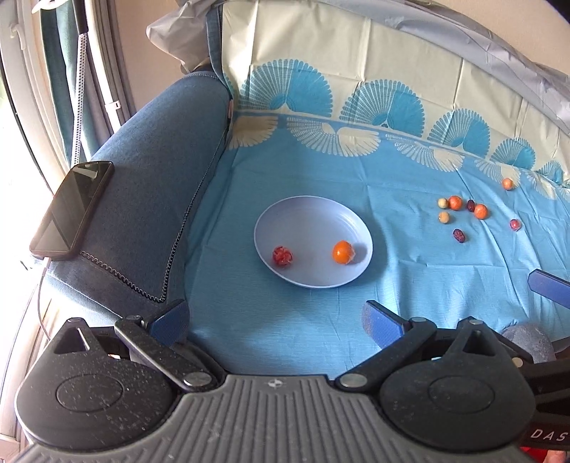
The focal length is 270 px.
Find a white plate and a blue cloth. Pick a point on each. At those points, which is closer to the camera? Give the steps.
White plate: at (307, 225), depth ≈ 45.9 cm
Blue cloth: at (260, 323), depth ≈ 34.7 cm
Depths: 34.7 < 45.9
Closer to the camera: blue cloth
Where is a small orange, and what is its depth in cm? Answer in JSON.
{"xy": [456, 201], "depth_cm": 50.8}
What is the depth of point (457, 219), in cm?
50.2
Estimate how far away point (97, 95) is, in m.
0.644
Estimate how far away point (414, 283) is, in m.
0.392
